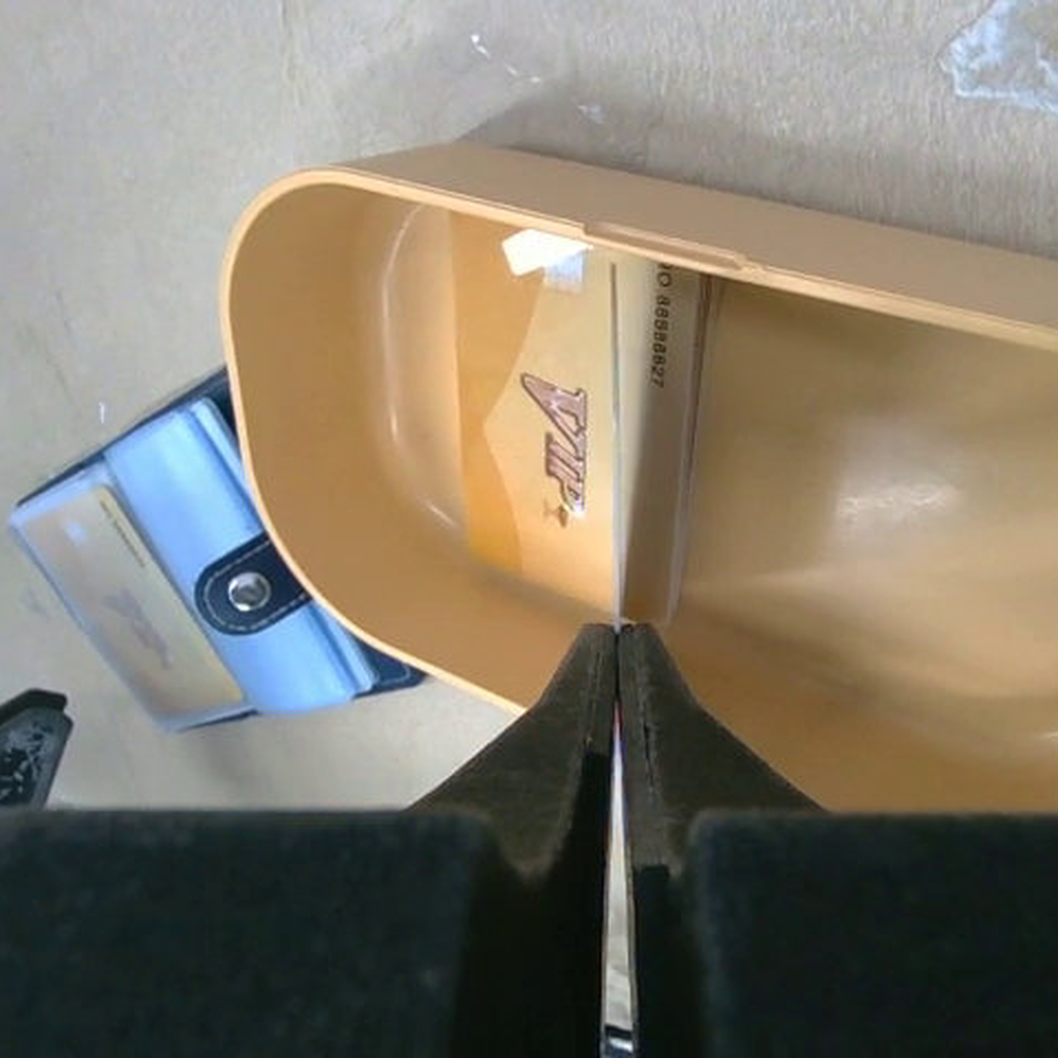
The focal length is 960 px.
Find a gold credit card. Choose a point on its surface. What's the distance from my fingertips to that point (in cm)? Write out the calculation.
Where the fingertips would meet: at (618, 643), depth ≈ 15.0 cm
Gold credit card: at (100, 567), depth ≈ 32.4 cm
Forward = object depth − fingertip depth = 32.4 − 15.0 = 17.4 cm
Right of the fingertips ≈ -17.8 cm
Down from the fingertips ≈ -0.8 cm
Total distance = √(forward² + right² + down²) = √(17.4² + (-17.8)² + (-0.8)²) = 24.9 cm
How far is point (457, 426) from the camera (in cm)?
21.8
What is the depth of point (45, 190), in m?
0.266
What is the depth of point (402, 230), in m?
0.202
